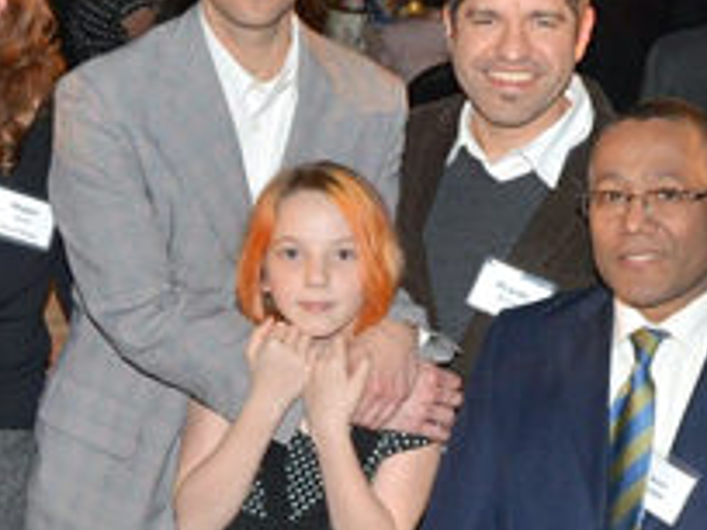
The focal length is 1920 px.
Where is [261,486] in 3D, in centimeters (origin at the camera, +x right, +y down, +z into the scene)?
(-13, 32, 278)

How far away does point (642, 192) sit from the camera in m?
2.52

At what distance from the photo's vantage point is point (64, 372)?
115 inches

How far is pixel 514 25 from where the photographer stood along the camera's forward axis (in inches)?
115

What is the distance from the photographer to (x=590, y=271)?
2885mm

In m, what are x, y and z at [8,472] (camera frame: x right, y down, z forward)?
(-0.54, 0.33, 2.97)

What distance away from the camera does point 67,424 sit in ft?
9.48

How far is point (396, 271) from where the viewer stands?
8.93 feet

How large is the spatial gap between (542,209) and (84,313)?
698 millimetres

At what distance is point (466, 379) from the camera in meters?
2.83

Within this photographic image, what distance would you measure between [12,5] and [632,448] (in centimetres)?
113

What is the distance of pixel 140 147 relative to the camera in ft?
9.33

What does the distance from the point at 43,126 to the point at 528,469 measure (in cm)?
90

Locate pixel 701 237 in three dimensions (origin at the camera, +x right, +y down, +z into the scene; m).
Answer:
(0.44, -0.03, 2.54)

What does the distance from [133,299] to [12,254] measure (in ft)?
0.78

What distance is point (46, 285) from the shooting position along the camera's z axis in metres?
2.98

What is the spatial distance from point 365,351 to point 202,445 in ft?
1.03
